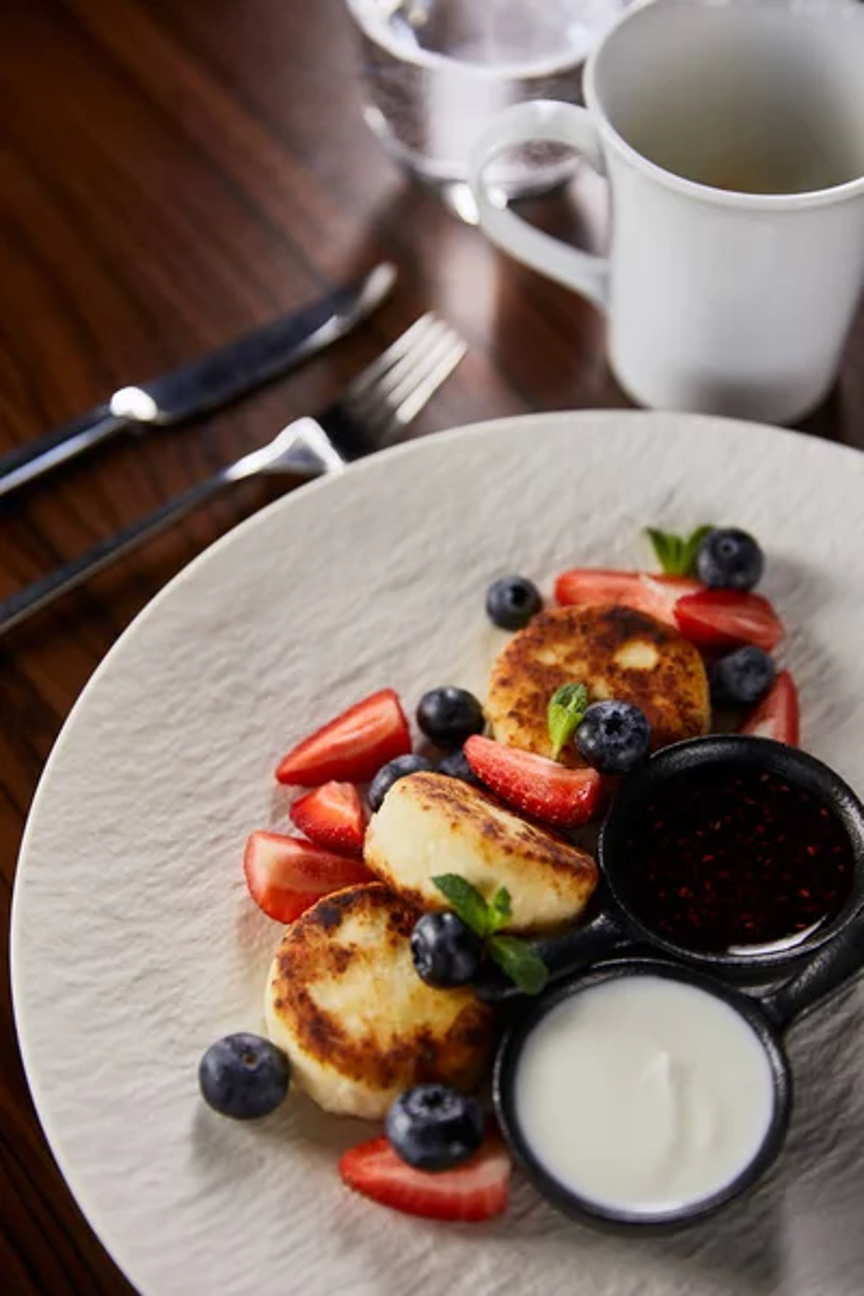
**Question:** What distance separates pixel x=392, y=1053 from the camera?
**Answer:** 573 mm

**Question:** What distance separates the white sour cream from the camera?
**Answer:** 564 mm

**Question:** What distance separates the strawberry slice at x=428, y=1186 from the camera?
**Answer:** 563 mm

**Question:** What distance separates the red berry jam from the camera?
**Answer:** 604 mm

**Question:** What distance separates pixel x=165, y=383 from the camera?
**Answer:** 751 mm

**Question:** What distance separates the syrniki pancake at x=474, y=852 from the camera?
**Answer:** 585 mm

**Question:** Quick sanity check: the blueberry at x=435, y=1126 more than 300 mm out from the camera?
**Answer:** yep

